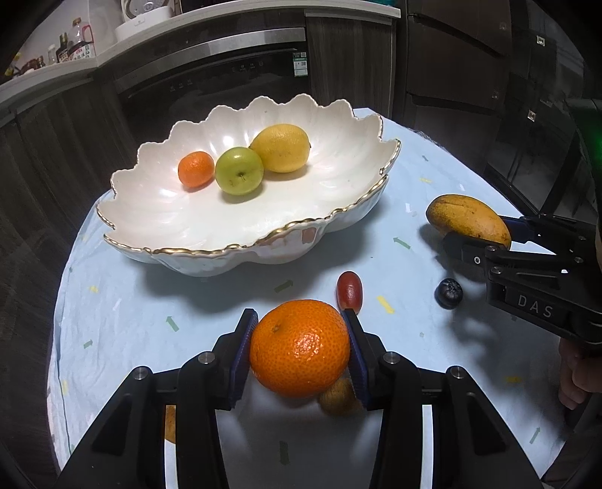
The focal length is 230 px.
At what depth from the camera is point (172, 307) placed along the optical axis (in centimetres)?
15.7

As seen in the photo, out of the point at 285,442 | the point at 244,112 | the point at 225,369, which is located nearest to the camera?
the point at 225,369

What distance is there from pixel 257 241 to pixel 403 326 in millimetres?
106

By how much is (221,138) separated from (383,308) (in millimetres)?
291

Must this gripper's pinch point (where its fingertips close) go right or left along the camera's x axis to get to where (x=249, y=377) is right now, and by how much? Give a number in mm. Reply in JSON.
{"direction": "left", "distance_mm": 29}

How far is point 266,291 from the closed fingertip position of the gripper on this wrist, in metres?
0.041

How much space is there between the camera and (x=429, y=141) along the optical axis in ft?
0.929

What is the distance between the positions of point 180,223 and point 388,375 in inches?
8.49

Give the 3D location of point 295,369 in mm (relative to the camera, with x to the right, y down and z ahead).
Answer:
(-1, 42, 79)

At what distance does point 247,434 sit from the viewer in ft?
0.329

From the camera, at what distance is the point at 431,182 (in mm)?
227

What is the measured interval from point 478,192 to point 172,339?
0.343m

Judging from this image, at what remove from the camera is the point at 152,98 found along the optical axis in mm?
461

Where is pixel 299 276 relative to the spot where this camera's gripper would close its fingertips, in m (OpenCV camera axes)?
(0.001, -0.019, 0.038)

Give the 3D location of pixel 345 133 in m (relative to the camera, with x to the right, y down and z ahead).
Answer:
(0.053, -0.140, 0.235)

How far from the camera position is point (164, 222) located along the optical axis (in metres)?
0.203

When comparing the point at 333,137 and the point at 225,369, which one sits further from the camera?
the point at 333,137

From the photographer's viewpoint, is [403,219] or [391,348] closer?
[391,348]

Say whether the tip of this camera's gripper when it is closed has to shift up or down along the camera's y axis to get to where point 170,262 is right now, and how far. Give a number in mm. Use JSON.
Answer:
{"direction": "up", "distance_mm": 31}

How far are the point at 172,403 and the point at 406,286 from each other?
157mm

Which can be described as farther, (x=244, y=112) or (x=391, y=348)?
(x=244, y=112)

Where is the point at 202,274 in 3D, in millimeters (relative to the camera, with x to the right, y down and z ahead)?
(-58, 11, 132)

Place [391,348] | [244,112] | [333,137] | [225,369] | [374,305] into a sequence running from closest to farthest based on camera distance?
[225,369] → [391,348] → [374,305] → [333,137] → [244,112]

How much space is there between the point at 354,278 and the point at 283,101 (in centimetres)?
69.4

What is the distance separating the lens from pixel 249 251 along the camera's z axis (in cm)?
11.6

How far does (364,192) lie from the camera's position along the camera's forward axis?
163mm

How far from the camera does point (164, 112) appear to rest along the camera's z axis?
512 millimetres
